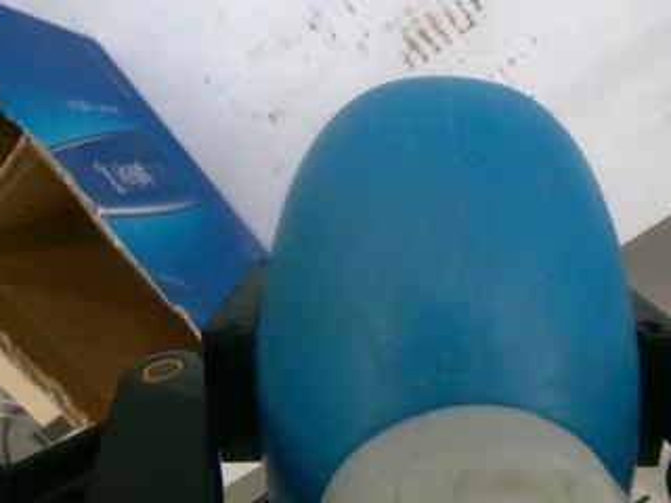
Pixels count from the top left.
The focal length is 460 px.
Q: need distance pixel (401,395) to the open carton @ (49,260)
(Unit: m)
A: About 0.341 metres, straight-line.
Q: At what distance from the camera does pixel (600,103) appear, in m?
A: 0.352 metres from the camera.
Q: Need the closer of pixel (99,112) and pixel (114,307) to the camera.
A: Pixel (99,112) is in front.
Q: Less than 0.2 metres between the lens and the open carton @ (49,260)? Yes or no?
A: no
